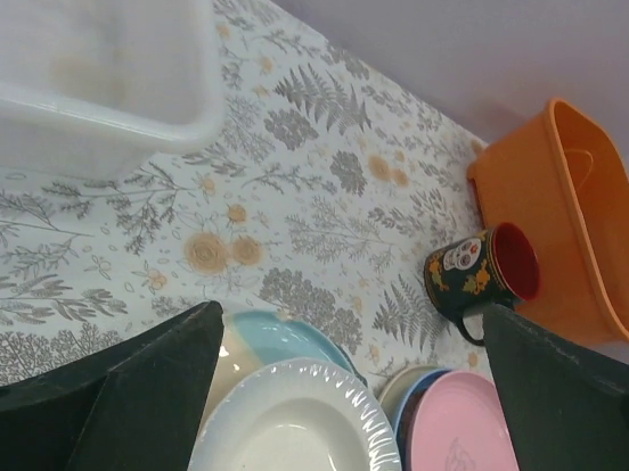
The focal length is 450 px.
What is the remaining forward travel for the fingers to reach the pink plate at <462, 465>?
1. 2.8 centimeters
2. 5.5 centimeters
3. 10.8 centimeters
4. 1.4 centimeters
2
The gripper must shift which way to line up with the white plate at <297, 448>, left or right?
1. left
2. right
1
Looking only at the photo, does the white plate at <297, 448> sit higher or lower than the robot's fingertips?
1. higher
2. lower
2
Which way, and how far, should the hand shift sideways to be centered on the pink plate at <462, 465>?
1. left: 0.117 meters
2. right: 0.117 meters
2
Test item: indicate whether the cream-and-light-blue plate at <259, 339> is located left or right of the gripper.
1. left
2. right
1
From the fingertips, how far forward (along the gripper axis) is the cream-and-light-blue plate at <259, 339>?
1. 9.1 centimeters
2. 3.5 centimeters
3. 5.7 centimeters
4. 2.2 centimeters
1
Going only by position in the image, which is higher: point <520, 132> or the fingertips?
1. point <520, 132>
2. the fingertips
1
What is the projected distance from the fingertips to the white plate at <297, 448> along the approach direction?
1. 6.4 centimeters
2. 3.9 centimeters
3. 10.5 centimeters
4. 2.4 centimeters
4
